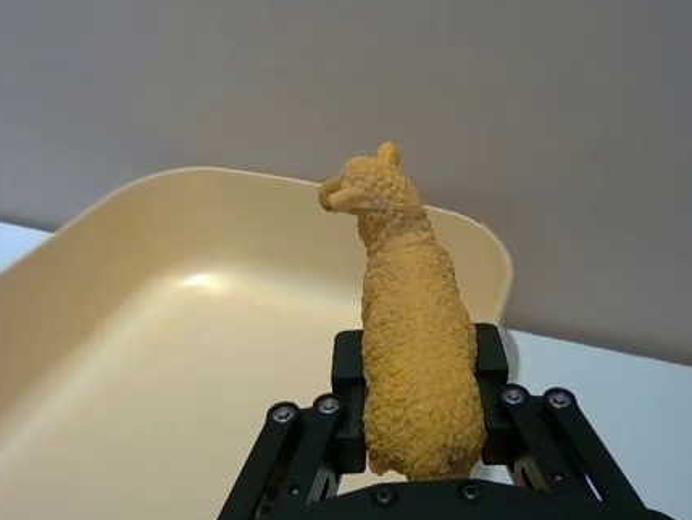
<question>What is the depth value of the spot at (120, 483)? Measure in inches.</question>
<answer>Around 13.1 in.</answer>
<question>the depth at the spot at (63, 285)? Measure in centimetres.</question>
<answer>Around 37.6 cm.</answer>
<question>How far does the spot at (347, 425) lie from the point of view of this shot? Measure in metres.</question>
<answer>Around 0.151 m.</answer>
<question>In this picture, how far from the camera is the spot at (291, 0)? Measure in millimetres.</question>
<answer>Around 317 mm.</answer>
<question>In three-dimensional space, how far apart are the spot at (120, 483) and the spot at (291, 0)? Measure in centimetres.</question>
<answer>Around 25.7 cm.</answer>
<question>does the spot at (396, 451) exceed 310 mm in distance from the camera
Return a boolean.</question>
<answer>False</answer>
